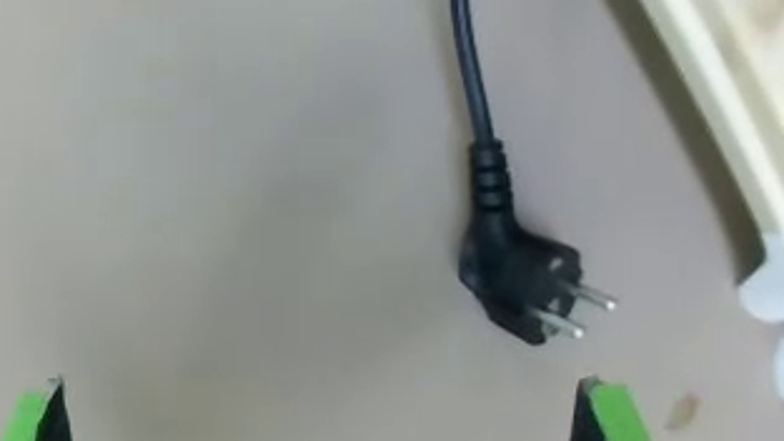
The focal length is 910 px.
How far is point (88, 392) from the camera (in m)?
0.318
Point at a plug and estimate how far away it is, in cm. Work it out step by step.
Position in the image: (524, 274)
Endpoints: (464, 285), (535, 234)
Size in pixels = √((535 − 464)² + (285 − 234)²) = 87 px
True size ≈ 3.0 cm
Depth = focal length × true size ÷ size in pixels = 910 × 3.0 ÷ 87 = 31.4 cm
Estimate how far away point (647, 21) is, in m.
0.325
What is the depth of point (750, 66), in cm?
25.6
